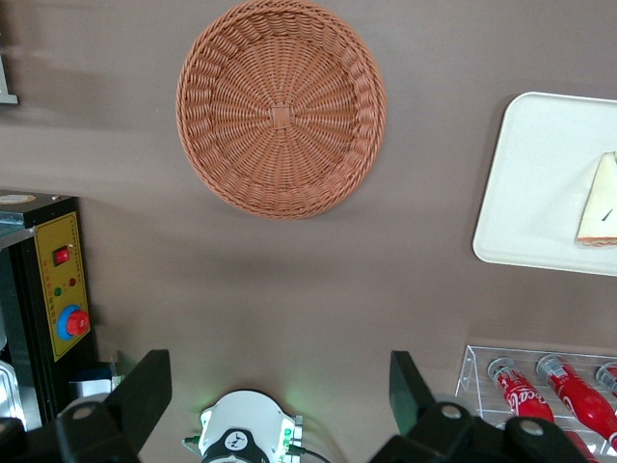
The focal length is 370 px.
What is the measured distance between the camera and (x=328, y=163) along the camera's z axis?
579mm

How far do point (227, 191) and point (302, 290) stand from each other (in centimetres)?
22.0

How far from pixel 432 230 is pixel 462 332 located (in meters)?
0.204

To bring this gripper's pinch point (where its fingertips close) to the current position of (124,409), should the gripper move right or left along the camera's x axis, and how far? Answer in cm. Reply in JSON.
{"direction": "left", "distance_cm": 4.4}

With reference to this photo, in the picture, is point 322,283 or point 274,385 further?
point 274,385

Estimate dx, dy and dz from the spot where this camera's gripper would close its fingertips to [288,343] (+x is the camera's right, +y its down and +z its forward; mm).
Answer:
(-30, 147, 532)

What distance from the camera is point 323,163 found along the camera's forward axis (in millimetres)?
580

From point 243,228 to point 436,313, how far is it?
369 millimetres

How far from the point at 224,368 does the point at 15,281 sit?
0.371 metres

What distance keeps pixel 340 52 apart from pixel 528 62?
10.62 inches

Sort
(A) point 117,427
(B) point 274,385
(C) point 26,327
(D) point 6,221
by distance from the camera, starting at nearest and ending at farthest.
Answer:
(A) point 117,427 < (D) point 6,221 < (C) point 26,327 < (B) point 274,385

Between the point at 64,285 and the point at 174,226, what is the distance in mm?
201

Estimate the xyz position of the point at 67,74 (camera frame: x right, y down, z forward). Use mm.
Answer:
(-373, -248, 569)

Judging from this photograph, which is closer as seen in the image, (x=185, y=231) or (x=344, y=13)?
(x=344, y=13)

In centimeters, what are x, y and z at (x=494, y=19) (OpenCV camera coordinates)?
(25.4, -30.1, 51.5)

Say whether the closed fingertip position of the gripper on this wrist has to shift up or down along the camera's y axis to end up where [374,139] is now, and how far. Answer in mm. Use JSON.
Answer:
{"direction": "up", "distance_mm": 188}

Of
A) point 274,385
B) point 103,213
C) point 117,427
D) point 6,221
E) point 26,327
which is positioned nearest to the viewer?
point 117,427

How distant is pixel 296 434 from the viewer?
2.473 ft

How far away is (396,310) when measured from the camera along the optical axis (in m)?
0.662

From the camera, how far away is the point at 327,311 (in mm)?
670

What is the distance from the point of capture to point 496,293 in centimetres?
64.2

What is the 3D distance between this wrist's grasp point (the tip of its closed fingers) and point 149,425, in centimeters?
5.7

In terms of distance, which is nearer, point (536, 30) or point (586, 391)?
point (536, 30)

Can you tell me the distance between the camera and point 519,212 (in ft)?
1.952

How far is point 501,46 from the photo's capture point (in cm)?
52.5

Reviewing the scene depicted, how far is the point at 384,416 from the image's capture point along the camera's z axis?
73.5 centimetres

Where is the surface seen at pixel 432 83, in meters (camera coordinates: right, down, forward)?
(0.178, -0.224, 0.545)
